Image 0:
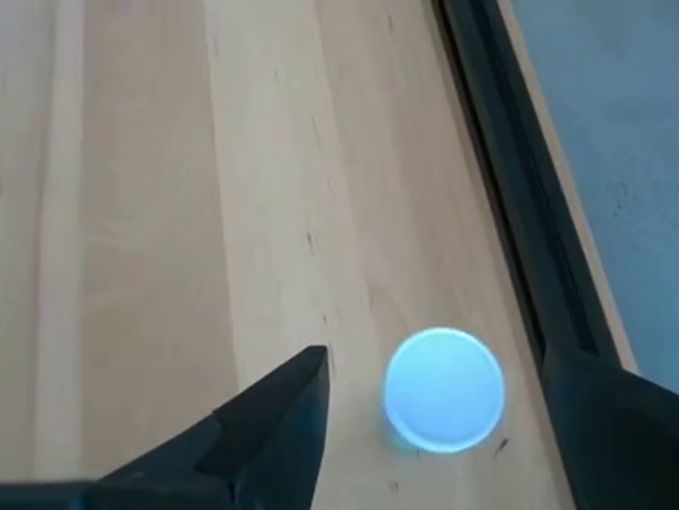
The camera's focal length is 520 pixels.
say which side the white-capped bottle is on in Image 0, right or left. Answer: right
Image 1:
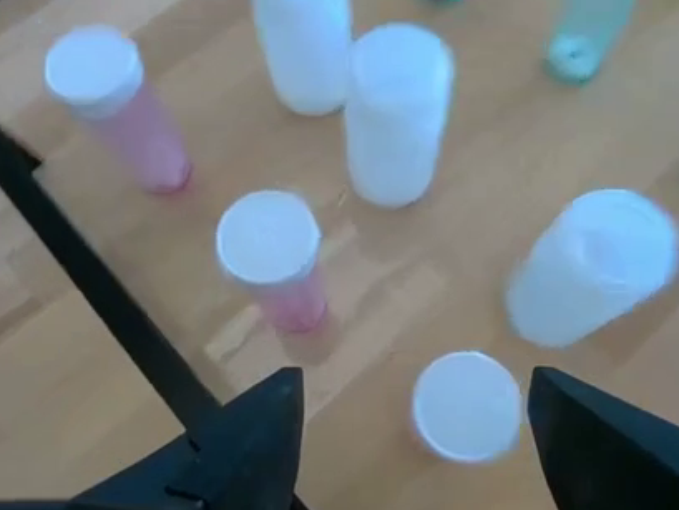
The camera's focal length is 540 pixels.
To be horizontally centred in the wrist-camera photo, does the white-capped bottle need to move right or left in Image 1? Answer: left
